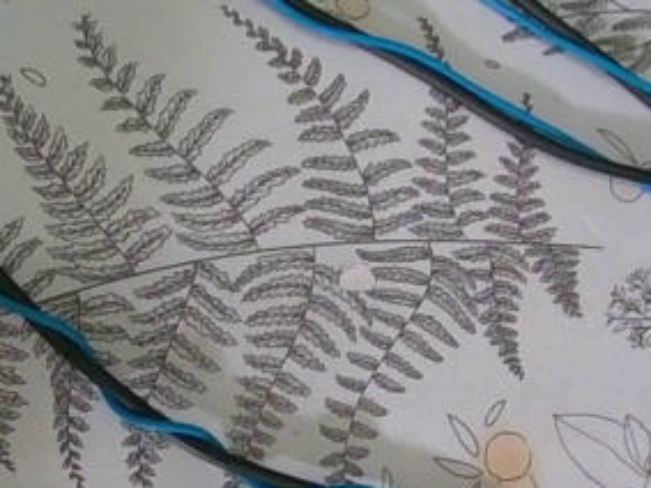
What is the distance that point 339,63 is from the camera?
0.618 feet

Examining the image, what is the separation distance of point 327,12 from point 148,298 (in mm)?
70

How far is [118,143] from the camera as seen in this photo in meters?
0.171

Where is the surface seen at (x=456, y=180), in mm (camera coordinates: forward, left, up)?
(193, -27, 13)

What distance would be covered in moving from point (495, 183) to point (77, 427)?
100 mm

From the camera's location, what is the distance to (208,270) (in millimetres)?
173

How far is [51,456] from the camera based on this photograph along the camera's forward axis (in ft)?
0.521

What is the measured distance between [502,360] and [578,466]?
0.092 feet

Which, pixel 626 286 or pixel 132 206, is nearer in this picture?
pixel 132 206

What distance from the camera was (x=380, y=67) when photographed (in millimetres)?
191

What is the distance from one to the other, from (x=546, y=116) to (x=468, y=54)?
22 mm

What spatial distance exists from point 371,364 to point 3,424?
2.83 inches

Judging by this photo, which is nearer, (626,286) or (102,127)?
(102,127)

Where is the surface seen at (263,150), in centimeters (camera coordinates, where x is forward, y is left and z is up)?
(18.0, 1.3, 1.9)

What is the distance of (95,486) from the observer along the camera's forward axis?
16.0 cm

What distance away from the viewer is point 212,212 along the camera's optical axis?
175 mm

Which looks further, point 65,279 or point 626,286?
point 626,286

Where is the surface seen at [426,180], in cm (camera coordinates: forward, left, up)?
(19.1, -2.1, 1.3)

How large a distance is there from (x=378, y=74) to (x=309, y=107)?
1.7 centimetres

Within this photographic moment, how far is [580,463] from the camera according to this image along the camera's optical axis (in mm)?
192

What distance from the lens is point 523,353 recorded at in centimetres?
19.2
